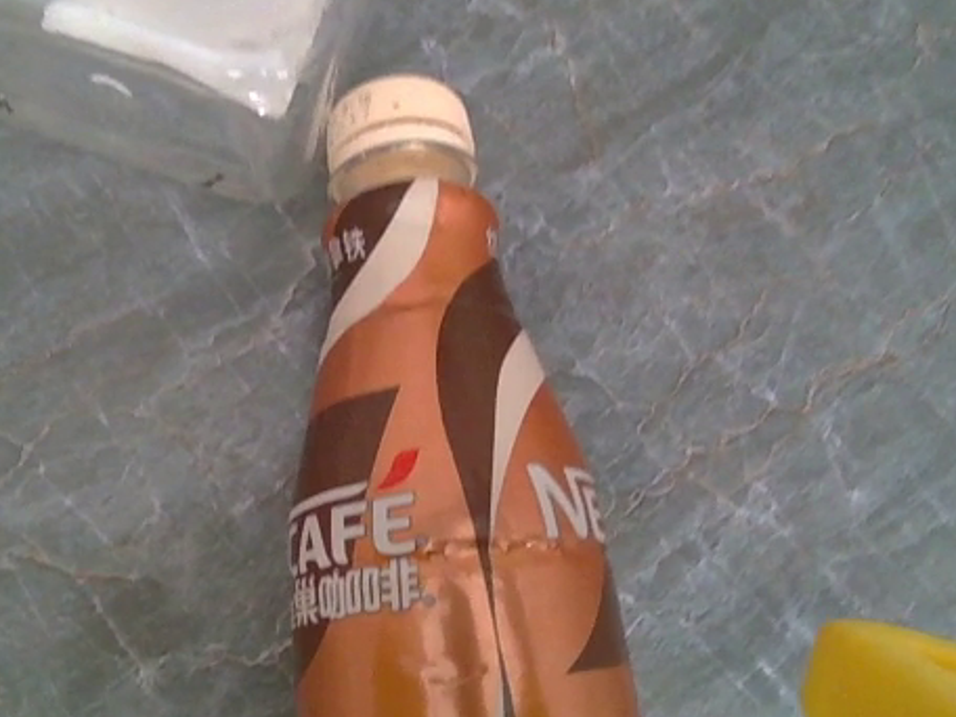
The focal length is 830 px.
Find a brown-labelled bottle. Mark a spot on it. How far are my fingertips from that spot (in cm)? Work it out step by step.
Where the fingertips would meet: pixel (394, 657), depth ≈ 9.4 cm
Brown-labelled bottle: pixel (466, 690), depth ≈ 12.1 cm
Forward = object depth - fingertip depth = 12.1 - 9.4 = 2.7 cm
Right of the fingertips ≈ 1.1 cm
Down from the fingertips ≈ 1.5 cm
Straight-line distance = √(forward² + right² + down²) = √(2.7² + 1.1² + 1.5²) = 3.3 cm
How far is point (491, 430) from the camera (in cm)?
13.7
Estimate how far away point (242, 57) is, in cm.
14.9
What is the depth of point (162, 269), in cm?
18.9
